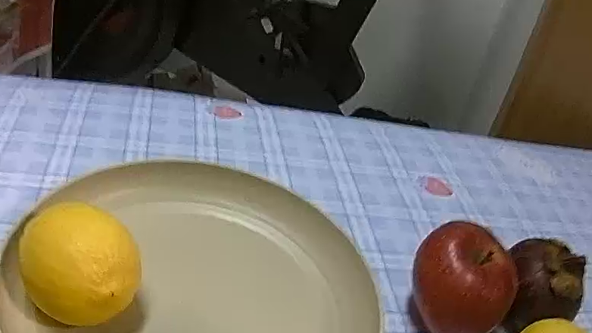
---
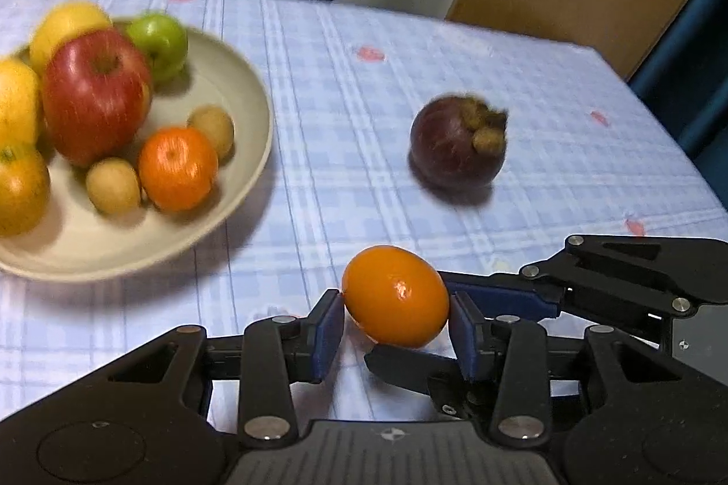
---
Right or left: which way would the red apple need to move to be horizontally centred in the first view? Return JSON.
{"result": "left"}
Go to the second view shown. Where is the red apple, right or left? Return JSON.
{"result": "left"}
